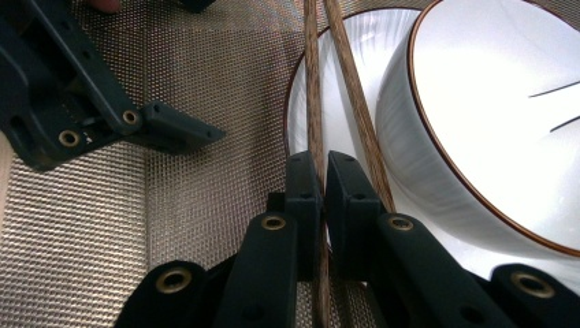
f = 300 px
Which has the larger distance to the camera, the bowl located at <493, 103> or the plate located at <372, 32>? The plate is further.
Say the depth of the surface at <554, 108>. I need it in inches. About 5.3 in from the camera.
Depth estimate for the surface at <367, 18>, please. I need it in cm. 17.1 cm, roughly.
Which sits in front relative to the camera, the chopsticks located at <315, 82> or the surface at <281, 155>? The chopsticks located at <315, 82>, it seems.
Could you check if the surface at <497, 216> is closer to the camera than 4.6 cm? no
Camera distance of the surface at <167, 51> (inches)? The camera is 6.8 in from the surface at <167, 51>.
